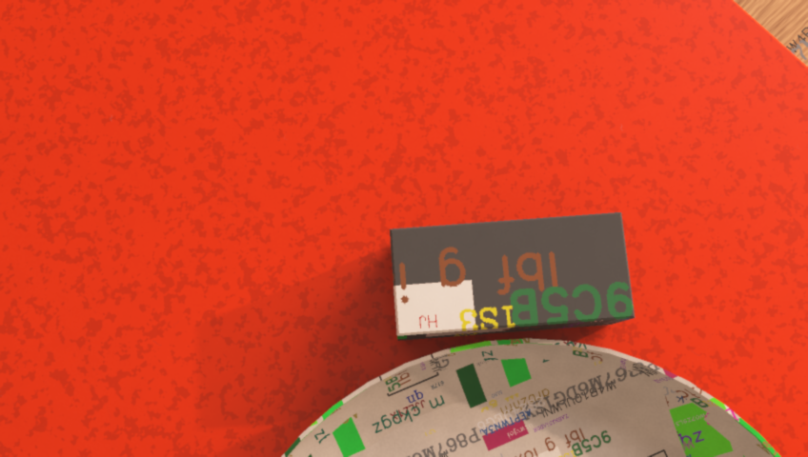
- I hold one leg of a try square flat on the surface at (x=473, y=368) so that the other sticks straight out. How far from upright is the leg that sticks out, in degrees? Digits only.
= 40
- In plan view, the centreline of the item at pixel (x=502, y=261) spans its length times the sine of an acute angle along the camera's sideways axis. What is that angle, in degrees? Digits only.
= 85
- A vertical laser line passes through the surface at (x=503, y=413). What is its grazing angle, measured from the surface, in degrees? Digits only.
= 90
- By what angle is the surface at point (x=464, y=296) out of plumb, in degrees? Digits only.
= 90
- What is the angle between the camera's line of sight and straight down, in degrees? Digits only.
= 11
